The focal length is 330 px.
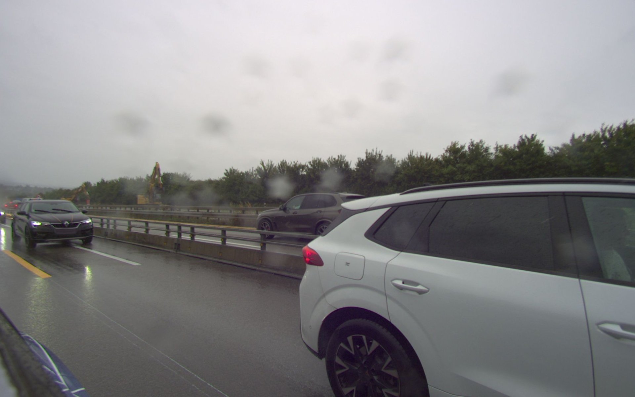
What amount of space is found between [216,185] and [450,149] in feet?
153

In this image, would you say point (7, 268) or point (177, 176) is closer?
point (7, 268)

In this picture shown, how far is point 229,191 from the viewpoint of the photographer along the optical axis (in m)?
64.2

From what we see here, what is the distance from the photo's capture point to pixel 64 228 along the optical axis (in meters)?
11.4

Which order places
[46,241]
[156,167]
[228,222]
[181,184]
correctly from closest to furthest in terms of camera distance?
[46,241], [228,222], [156,167], [181,184]

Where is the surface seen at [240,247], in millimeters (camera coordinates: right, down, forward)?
(-2360, 1578, 10749)

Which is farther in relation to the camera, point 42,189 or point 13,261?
point 42,189

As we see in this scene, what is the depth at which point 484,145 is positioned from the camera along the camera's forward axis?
35788mm

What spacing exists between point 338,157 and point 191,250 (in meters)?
40.0

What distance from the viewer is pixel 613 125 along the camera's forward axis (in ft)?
95.0

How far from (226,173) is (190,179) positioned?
17112mm

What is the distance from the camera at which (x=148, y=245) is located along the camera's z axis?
35.4ft

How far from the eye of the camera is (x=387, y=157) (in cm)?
4620

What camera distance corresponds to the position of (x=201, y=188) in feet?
234

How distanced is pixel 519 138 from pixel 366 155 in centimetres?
1769

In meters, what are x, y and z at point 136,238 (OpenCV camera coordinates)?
(-6.06, 1.37, 11.36)

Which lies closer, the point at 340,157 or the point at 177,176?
the point at 340,157

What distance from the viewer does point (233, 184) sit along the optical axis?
63911mm

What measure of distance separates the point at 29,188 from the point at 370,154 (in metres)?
59.8

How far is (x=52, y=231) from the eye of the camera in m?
11.2

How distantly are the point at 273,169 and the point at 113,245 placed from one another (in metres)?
44.6

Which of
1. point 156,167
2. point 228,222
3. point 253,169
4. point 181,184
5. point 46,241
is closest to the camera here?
point 46,241

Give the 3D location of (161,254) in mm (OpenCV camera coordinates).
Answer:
(-4487, 1635, 9787)
